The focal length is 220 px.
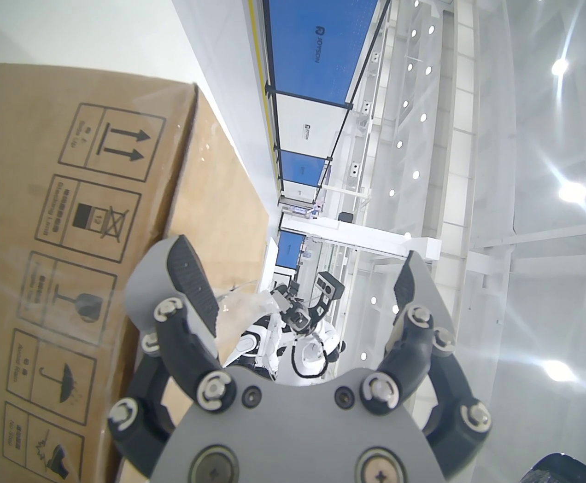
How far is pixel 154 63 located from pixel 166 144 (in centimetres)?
26.4

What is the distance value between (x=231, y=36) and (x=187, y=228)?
221.9 centimetres

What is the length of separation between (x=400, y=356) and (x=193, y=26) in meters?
1.790

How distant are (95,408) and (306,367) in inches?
16.87

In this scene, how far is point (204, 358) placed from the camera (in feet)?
0.219

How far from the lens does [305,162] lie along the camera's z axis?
4.591 m

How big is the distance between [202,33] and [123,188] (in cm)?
178.6

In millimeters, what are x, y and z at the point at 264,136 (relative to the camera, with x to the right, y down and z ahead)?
(-433, -1609, 3364)

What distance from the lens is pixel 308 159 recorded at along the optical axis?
173.67 inches

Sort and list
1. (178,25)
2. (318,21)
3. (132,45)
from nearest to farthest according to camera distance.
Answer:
(132,45) < (178,25) < (318,21)

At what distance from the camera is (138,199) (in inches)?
3.87

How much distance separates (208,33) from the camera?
1340mm

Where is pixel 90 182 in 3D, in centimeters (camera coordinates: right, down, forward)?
(-9.1, -2.7, 9.6)

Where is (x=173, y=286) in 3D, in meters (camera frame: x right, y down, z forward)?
(-0.040, 0.015, 0.074)

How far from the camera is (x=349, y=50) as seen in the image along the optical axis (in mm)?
2092

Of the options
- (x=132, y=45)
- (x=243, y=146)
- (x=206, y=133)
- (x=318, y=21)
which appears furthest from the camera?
(x=243, y=146)

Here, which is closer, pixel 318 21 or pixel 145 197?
pixel 145 197

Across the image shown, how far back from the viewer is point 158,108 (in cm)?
10.0

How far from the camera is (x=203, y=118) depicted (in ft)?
0.378

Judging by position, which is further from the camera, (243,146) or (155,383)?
(243,146)

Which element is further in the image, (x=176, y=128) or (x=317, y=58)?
(x=317, y=58)

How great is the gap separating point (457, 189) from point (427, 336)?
9661 millimetres

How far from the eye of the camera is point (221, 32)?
1.475 m
